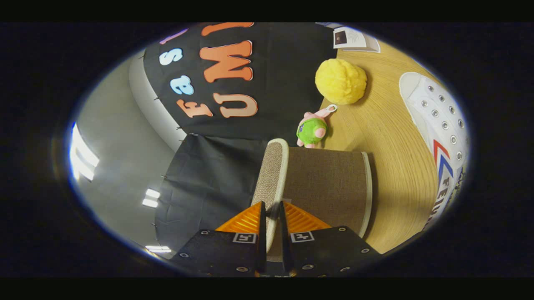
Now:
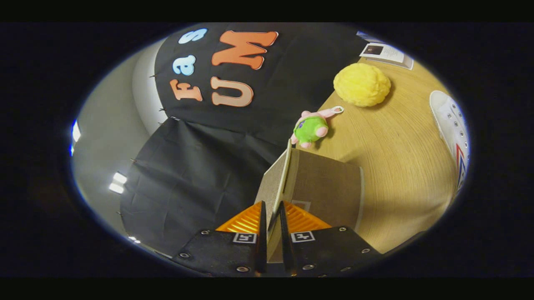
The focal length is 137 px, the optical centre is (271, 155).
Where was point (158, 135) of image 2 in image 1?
[182, 151]
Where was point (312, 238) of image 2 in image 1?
on the gripper
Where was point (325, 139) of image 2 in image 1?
[327, 138]
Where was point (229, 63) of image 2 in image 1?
[223, 79]
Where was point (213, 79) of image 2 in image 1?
[215, 95]
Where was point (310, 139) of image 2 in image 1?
[313, 141]
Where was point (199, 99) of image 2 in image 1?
[210, 114]
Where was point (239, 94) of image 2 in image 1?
[244, 105]
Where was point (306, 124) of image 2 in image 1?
[305, 128]
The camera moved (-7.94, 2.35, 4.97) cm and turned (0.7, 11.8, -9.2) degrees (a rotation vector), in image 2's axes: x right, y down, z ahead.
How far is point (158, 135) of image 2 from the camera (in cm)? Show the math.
Same point in image 1: (182, 151)
Lens distortion: too large to triangulate
Depth by eye ≈ 89.0 cm
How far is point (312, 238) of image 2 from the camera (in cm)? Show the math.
Same point in image 1: it moves with the camera, so can't triangulate
Depth by eye ≈ 6.7 cm
